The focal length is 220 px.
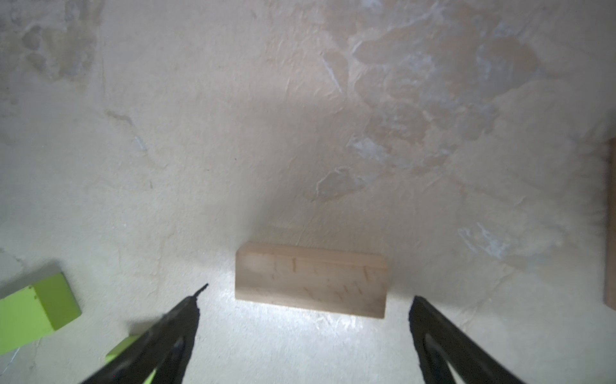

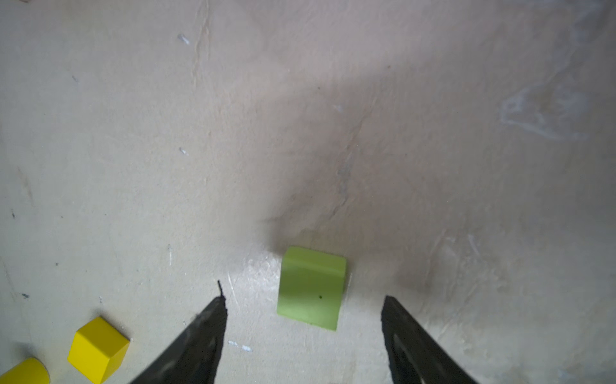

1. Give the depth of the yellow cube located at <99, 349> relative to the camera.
14.7 centimetres
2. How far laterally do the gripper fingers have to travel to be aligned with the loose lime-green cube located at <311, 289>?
right 0.5 centimetres
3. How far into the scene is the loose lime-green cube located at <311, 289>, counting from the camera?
10.1 centimetres
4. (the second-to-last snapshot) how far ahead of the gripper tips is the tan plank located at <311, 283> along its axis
1.4 centimetres
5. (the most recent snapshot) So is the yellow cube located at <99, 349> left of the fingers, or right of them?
left
